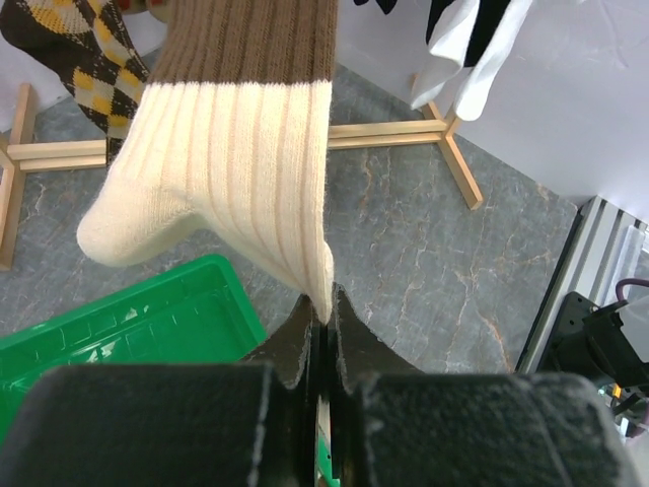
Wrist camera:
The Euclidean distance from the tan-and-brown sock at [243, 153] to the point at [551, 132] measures 66 cm.
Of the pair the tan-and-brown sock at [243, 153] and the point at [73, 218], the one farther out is the point at [73, 218].
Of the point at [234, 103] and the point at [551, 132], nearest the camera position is the point at [234, 103].
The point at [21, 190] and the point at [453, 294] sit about 55 cm from each other.
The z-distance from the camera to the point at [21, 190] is 47 cm.
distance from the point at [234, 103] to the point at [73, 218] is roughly 48 cm
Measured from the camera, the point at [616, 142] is 58 cm away.
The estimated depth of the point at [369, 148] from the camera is 61 cm.
